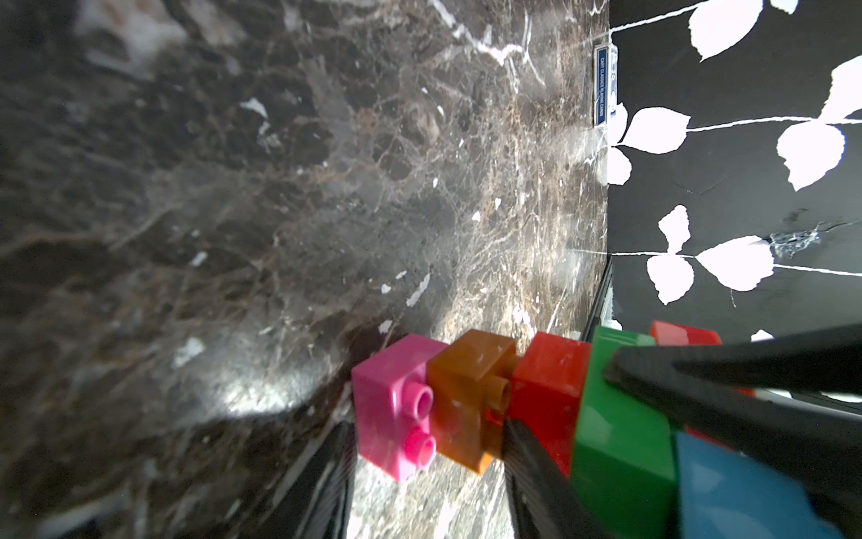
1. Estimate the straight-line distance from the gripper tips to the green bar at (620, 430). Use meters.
Around 0.054m, I'd say.
